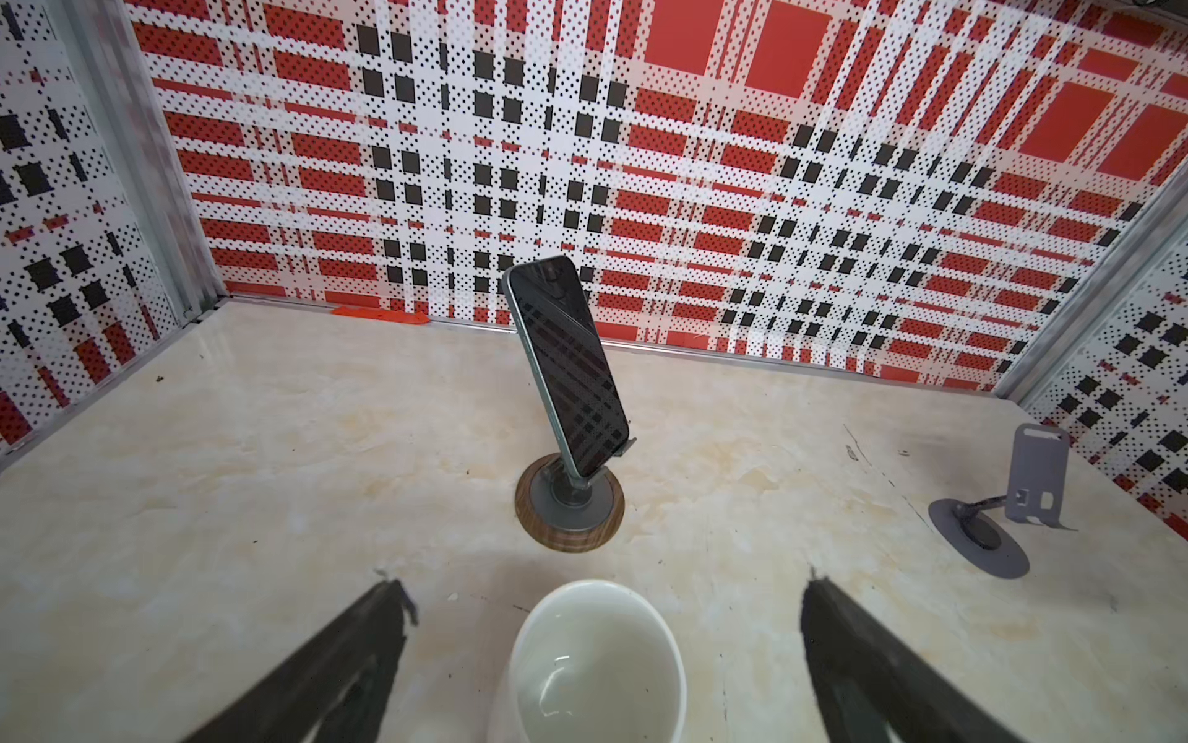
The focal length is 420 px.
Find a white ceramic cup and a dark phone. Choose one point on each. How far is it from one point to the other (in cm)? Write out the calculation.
White ceramic cup: pixel (591, 685), depth ≈ 24.8 cm
Dark phone: pixel (546, 298), depth ≈ 29.2 cm
Difference across the image ≈ 22.5 cm
Depth difference = 29.2 - 24.8 = 4.4 cm
Straight-line distance = sqrt(difference across the image^2 + depth difference^2) = sqrt(22.5^2 + 4.4^2) = 22.9 cm
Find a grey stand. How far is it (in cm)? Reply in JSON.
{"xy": [1033, 499], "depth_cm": 36.6}
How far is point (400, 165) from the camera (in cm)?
47.7
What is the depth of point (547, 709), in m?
0.241
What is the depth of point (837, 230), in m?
0.562
